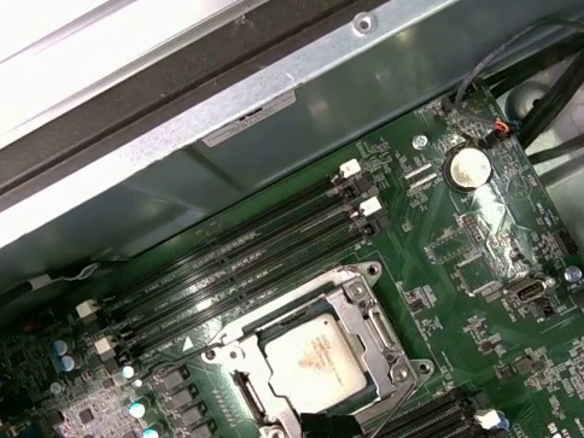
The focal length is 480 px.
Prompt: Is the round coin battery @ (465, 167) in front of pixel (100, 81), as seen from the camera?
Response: yes

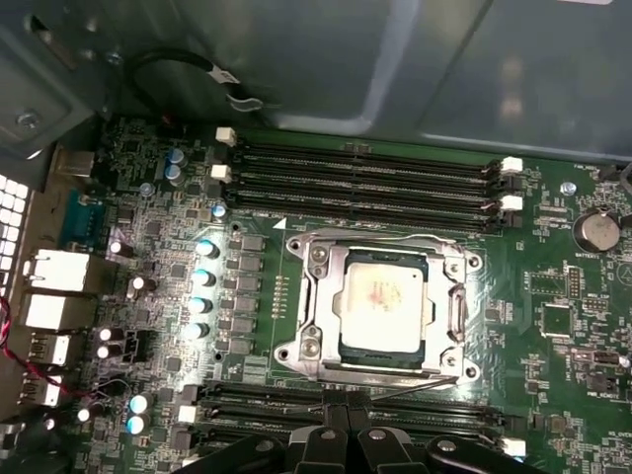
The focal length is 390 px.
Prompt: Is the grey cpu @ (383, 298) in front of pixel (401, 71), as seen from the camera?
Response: no

